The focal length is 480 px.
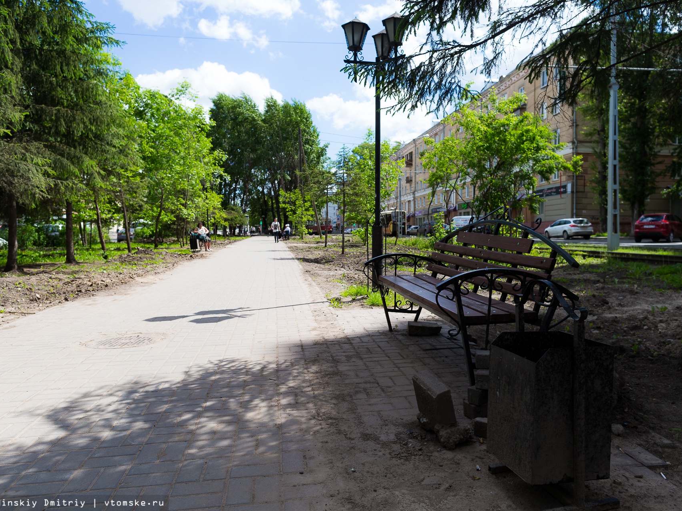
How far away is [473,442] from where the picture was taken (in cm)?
290

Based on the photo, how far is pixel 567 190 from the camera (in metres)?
37.5

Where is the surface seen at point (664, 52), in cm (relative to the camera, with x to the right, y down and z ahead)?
(361, -226, 529)

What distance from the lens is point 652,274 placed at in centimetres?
1001

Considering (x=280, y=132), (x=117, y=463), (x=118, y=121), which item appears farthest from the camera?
(x=280, y=132)

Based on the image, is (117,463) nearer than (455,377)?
Yes

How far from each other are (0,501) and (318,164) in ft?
181

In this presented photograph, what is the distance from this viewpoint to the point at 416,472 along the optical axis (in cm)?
260

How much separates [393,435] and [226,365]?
219cm

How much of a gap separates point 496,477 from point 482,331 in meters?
3.38

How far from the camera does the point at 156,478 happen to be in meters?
2.59

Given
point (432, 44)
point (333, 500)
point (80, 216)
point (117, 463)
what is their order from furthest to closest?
point (80, 216) → point (432, 44) → point (117, 463) → point (333, 500)

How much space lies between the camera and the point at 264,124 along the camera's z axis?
55.2 meters

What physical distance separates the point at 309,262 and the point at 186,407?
14456mm

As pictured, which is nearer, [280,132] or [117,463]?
[117,463]

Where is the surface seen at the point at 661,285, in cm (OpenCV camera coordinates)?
(576, 54, 855)

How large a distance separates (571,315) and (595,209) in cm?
4000

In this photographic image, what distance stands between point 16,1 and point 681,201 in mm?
43537

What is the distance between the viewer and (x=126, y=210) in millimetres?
22584

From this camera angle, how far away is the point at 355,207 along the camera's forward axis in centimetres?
1904

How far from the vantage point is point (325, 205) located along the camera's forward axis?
28.4 m

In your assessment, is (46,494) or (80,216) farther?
(80,216)

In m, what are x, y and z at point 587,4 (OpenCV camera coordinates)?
(2.52, -2.57, 4.88)
